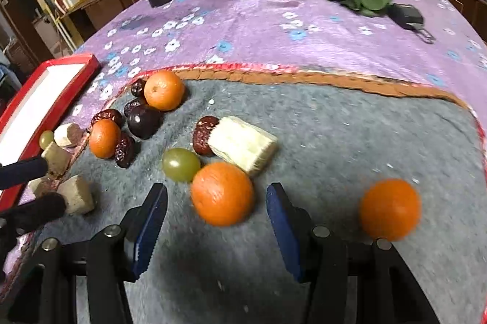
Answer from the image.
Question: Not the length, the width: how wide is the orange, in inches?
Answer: About 1.4in

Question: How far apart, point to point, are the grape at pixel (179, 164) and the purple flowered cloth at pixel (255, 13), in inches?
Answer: About 10.1in

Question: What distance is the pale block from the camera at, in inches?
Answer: About 5.1in

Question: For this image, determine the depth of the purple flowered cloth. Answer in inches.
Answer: About 11.4in

